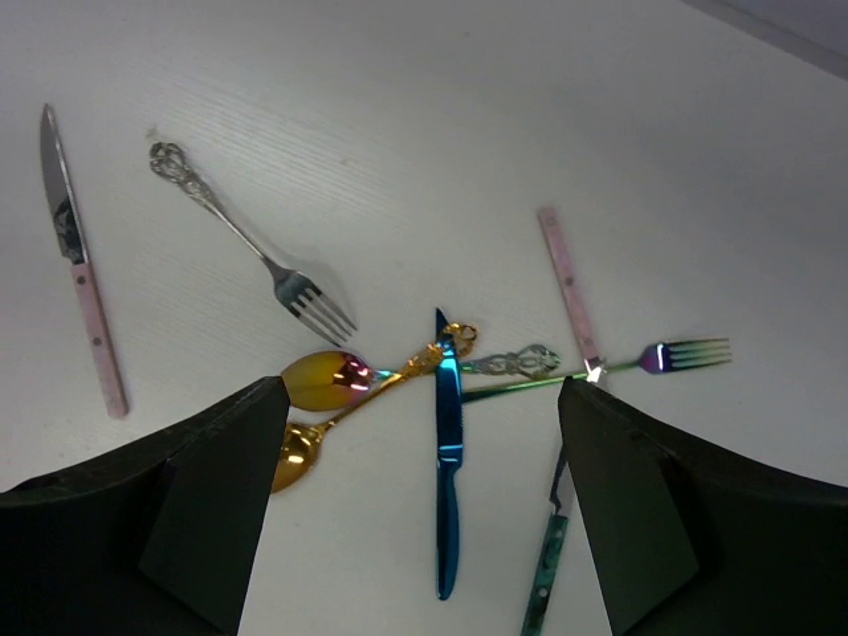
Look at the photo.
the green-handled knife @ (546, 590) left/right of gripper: Right.
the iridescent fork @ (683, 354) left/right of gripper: Right.
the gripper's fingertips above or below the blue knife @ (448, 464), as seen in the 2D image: Above.
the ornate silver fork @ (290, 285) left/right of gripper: Left.
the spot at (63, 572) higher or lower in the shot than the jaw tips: Lower.
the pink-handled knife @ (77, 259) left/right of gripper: Left.
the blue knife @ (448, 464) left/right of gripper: Right.
